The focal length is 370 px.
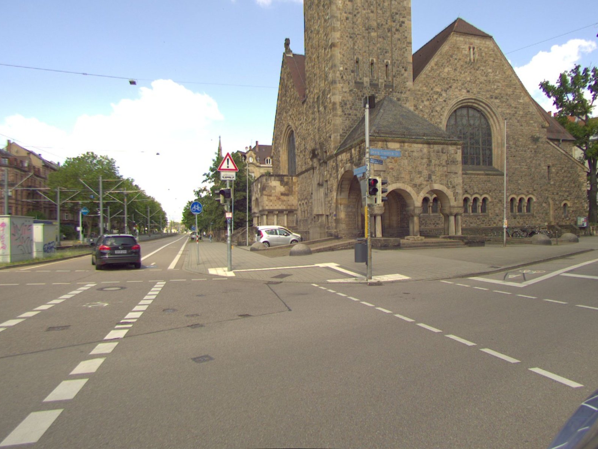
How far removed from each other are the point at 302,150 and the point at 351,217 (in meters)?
10.6

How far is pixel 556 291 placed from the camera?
889 cm

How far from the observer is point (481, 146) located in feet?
114

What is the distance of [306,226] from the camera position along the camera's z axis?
35.3m

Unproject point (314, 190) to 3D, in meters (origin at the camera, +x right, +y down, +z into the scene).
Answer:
(1.31, -2.76, 31.08)

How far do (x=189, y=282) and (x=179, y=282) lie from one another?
0.96 ft

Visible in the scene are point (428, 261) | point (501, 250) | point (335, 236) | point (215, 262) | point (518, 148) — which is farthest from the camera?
point (518, 148)

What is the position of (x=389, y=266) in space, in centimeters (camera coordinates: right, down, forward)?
(350, 157, 1443)

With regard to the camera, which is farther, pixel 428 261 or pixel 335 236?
pixel 335 236

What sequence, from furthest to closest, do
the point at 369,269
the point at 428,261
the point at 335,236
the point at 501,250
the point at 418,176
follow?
1. the point at 335,236
2. the point at 418,176
3. the point at 501,250
4. the point at 428,261
5. the point at 369,269

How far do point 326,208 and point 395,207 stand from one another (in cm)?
548

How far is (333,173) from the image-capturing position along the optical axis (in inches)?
1118

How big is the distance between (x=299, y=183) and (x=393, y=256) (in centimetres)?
2100

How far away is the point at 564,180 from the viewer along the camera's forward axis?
38.1 m

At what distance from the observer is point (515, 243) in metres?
25.1

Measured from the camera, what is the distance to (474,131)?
34712 millimetres

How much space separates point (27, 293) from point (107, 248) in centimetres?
561

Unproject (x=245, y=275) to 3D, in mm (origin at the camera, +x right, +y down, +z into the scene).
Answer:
(-1931, 1758, 13341)

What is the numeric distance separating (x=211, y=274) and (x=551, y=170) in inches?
1505

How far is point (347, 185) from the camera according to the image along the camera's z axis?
91.3 feet

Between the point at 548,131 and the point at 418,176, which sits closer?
the point at 418,176

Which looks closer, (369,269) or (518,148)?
(369,269)

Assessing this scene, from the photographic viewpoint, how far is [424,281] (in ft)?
37.4
